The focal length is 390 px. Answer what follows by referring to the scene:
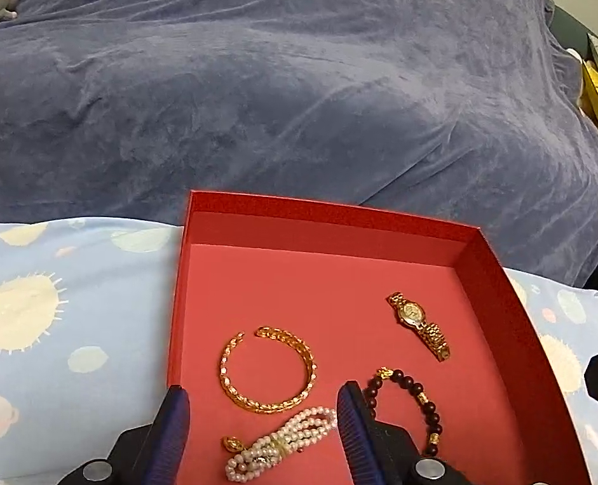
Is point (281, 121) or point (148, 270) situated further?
point (281, 121)

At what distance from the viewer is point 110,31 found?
0.700 metres

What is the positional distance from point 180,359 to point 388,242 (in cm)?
18.7

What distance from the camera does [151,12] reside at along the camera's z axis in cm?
79.4

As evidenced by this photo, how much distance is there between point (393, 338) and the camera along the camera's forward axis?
26.8cm

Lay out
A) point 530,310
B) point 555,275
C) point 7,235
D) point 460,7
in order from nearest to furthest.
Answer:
point 7,235
point 530,310
point 555,275
point 460,7

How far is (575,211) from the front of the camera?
2.795 feet

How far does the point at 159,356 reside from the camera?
0.212 metres

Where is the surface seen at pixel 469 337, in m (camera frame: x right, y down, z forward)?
(0.136, 0.071, 0.285)

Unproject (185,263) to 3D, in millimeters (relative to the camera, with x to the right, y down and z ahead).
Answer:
(-70, 12, 239)

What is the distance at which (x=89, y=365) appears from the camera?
0.195 metres

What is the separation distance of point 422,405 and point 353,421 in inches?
6.33

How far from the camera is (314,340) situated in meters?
0.250

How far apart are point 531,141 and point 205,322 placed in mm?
885

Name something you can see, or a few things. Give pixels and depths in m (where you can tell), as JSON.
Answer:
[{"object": "gold bangle", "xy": [267, 370]}, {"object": "tray", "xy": [509, 347], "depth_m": 0.259}, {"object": "watch", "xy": [419, 325], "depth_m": 0.275}, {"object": "pearl bracelet", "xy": [283, 443]}]

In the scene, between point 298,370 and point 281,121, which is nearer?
point 298,370

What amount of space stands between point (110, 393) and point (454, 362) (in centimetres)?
23.2

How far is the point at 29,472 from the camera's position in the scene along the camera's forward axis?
0.138 m
